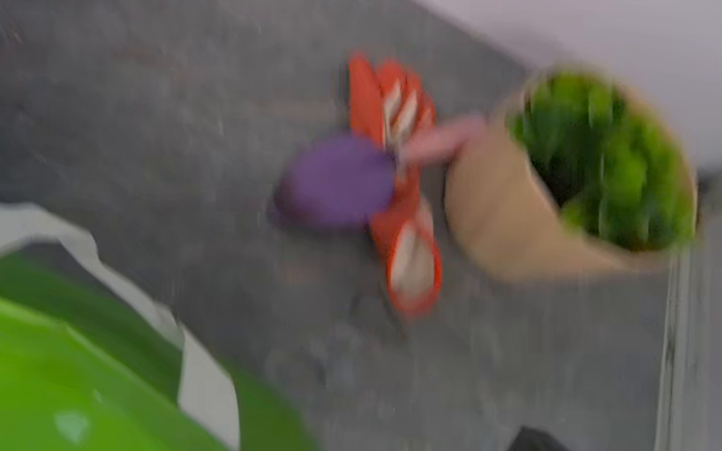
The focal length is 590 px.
If I drew a straight line from the surface at (131,3) to the surface at (84,140), how long would it be?
Options: 41.9 cm | 7.3 cm | 13.0 cm | 23.4 cm
-> 13.0 cm
Checking: how far is the surface at (131,3) from my camera right now?
Options: 46.7 cm | 98.4 cm
-> 46.7 cm
Depth reading at the surface at (672,240)?
Options: 79.8 cm | 42.9 cm
-> 42.9 cm
So how far away from us is the surface at (84,140) in this picture?
Options: 41.7 cm | 80.4 cm
-> 41.7 cm
